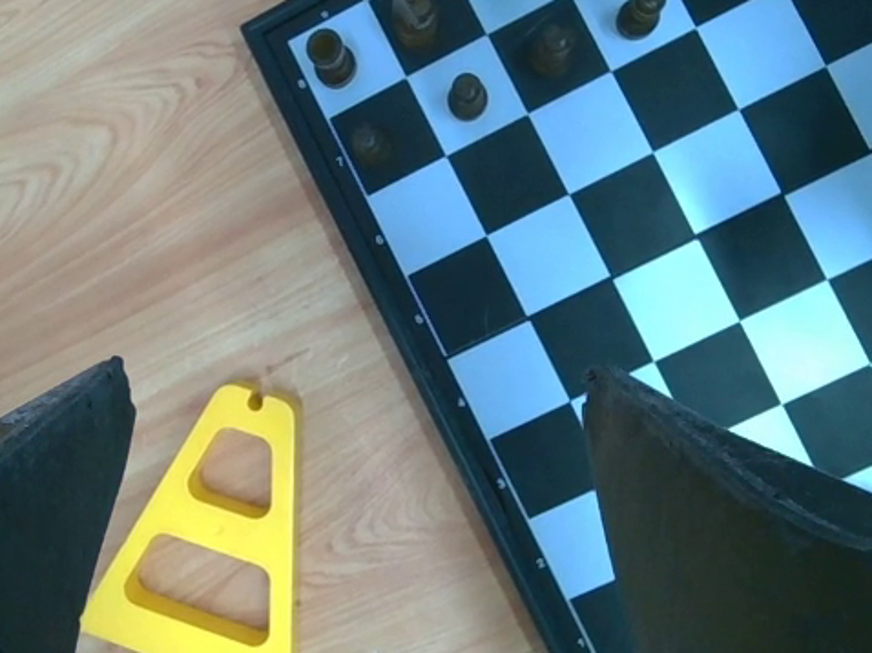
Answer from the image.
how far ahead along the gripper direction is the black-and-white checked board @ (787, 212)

130 mm.

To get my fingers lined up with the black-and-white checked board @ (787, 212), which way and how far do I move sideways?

161 mm to the right.

